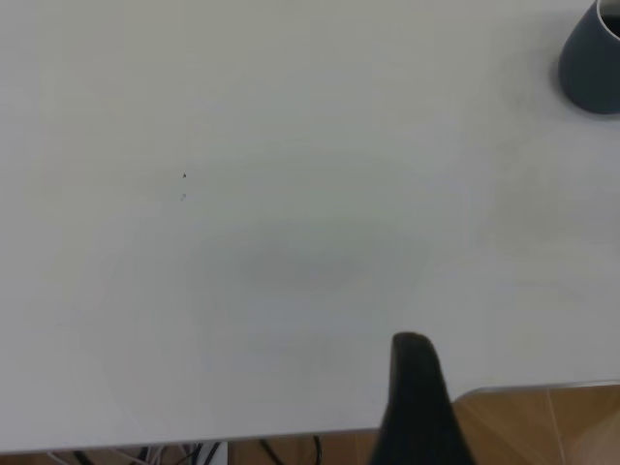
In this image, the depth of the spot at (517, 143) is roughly 21.8 inches.
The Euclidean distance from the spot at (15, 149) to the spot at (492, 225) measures 17.3 inches.
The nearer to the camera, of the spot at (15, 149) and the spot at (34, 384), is the spot at (34, 384).
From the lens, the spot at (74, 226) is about 20.5 inches away.
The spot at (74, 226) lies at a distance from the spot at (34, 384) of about 5.4 inches.
